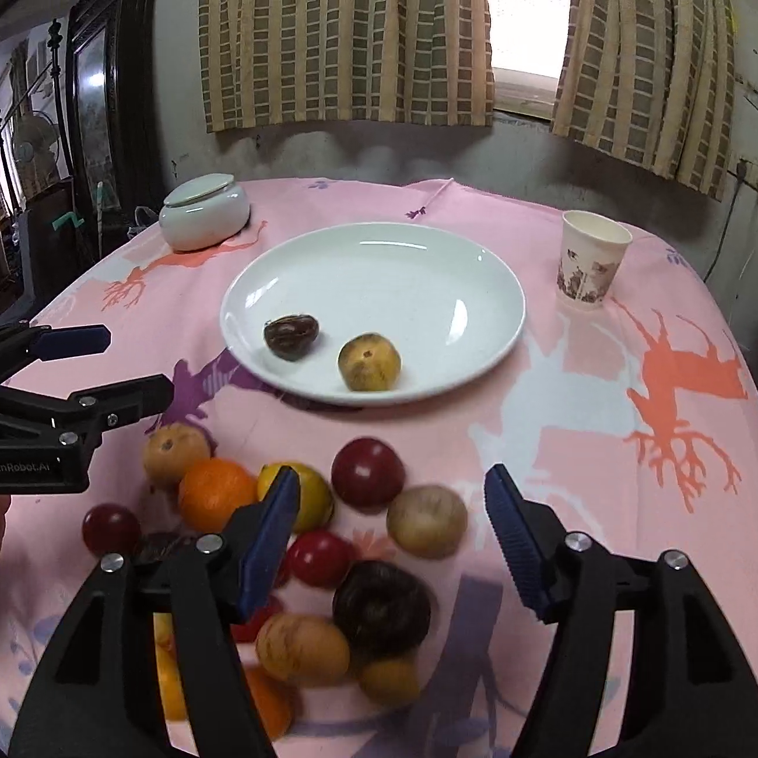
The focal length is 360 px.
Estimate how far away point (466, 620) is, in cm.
14.8
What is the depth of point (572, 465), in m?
0.203
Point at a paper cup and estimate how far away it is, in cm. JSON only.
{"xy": [595, 243], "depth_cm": 25.9}
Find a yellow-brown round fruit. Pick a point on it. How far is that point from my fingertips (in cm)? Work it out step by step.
Where the fingertips would meet: pixel (398, 479), depth ~ 12.9 cm
Yellow-brown round fruit: pixel (368, 361), depth ~ 22.4 cm
Forward = object depth - fingertip depth = 22.4 - 12.9 = 9.5 cm
Right of the fingertips ~ -1.8 cm
Down from the fingertips ~ -4.8 cm
Total distance = sqrt(forward**2 + right**2 + down**2) = sqrt(9.5**2 + (-1.8)**2 + (-4.8)**2) = 10.8 cm
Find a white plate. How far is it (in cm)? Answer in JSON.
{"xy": [439, 295], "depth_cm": 32.4}
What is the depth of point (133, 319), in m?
0.315
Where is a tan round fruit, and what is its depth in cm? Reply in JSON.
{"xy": [427, 519], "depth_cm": 16.3}
